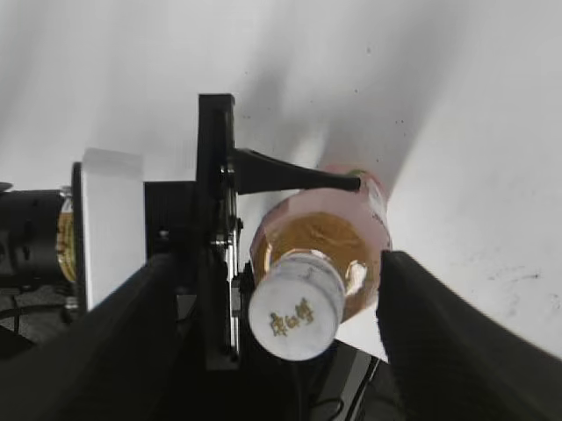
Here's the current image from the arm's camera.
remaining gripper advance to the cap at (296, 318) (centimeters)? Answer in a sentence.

Projected onto the approach axis, the distance from the fingertips to the cap at (296, 318) comes to 0.5 cm.

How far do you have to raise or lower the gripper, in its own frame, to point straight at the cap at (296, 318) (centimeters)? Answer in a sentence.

To line the gripper up with the cap at (296, 318) in its own frame, it must move 1.7 cm down.

